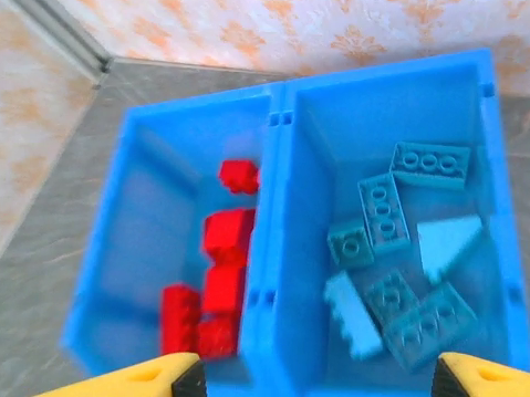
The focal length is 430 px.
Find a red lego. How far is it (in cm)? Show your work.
Location: (238, 175)
Edge pixels: (238, 193), (240, 160)
Apparent span = sqrt((240 - 238)^2 + (193 - 160)^2) = 33 px
Actual span ≈ 3.4 cm
Depth = focal length * actual span / apparent span = 430 * 3.4 / 33 = 44.3 cm
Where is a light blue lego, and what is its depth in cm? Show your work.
Location: (349, 310)
Edge pixels: (333, 276), (370, 356)
Apparent span = sqrt((370 - 333)^2 + (356 - 276)^2) = 88 px
Actual span ≈ 6.6 cm
Depth = focal length * actual span / apparent span = 430 * 6.6 / 88 = 32.2 cm
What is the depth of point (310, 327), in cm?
32.5
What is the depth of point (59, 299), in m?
0.465
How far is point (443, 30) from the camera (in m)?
0.375
